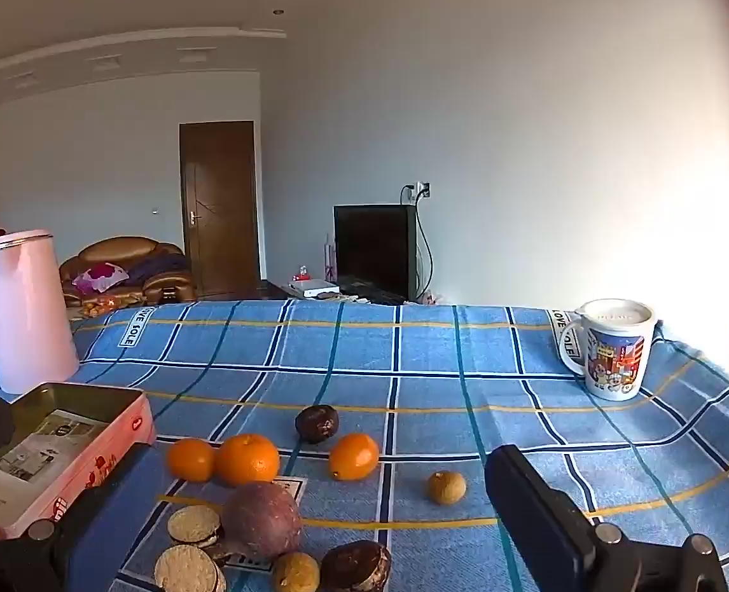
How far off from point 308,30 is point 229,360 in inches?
128.86

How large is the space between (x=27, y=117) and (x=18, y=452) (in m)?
4.75

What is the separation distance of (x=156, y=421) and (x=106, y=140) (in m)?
4.40

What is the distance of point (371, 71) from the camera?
207.0 cm

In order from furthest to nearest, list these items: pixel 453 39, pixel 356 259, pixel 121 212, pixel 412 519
1. pixel 121 212
2. pixel 356 259
3. pixel 453 39
4. pixel 412 519

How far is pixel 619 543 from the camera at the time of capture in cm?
5.5

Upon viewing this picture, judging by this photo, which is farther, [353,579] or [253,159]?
[253,159]

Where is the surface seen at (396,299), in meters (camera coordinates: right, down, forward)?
(0.148, 0.014, 1.804)

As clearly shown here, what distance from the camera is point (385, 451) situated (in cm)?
30.5

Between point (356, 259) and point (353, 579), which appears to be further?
point (356, 259)

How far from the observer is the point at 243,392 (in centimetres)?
40.6

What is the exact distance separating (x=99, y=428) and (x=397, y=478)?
0.29 metres

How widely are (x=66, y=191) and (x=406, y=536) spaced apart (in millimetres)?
4602

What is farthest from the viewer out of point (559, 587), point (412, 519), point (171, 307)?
point (171, 307)

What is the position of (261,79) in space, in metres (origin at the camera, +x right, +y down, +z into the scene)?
(-1.155, -2.631, 4.066)

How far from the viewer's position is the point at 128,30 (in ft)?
8.19

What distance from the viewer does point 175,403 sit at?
1.209 feet

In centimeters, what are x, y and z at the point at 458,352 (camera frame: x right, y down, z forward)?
(11.7, 6.8, 46.9)

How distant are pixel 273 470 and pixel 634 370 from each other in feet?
1.27

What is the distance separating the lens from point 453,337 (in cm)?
48.5

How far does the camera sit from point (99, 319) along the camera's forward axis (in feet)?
1.79

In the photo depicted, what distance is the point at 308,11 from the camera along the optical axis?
2.66 m

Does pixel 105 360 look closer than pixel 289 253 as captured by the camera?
Yes
